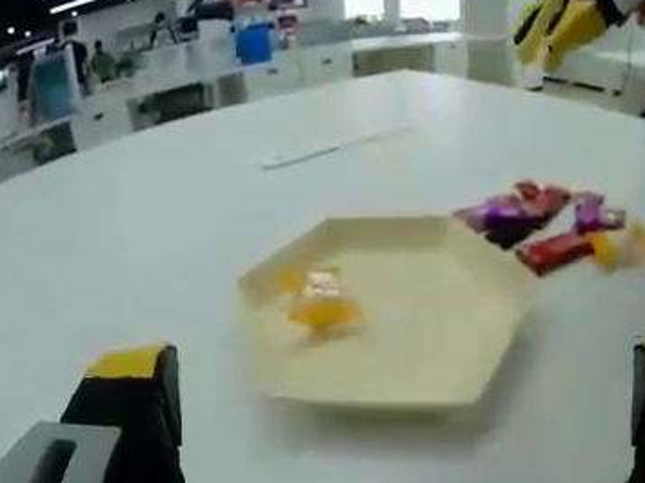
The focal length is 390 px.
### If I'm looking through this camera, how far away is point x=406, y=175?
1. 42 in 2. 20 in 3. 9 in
2

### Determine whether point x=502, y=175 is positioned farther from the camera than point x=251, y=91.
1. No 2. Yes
1

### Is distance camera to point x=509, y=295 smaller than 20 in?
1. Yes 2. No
1

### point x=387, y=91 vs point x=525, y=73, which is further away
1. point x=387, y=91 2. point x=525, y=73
2

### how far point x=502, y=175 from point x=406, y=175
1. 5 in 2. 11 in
1

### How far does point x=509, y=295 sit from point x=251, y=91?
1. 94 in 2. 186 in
1

